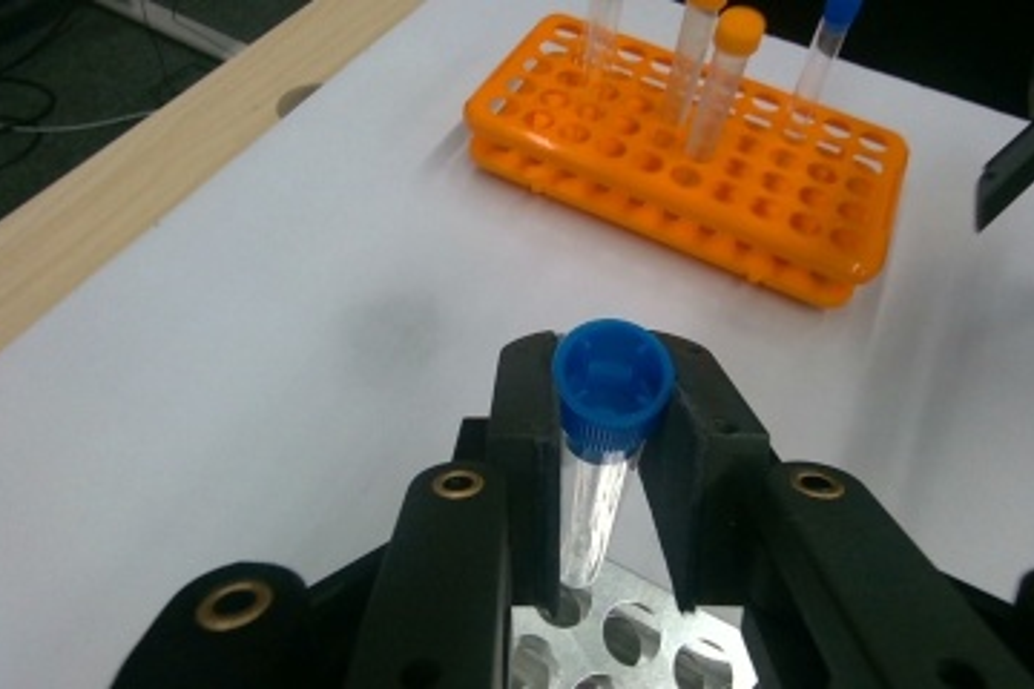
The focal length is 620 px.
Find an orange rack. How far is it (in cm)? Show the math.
Position in the image: (776, 211)
Endpoints: (488, 79), (888, 232)
Size in pixels = √((888 - 488)² + (232 - 79)²) = 428 px
True size ≈ 23.9 cm
Distance = focal length · true size / size in pixels = 620 · 23.9 / 428 = 34.6 cm
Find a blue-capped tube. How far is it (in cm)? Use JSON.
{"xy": [613, 368], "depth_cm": 9.5}
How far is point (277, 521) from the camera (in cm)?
27.2
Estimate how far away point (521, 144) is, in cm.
34.9
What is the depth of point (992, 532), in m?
0.294
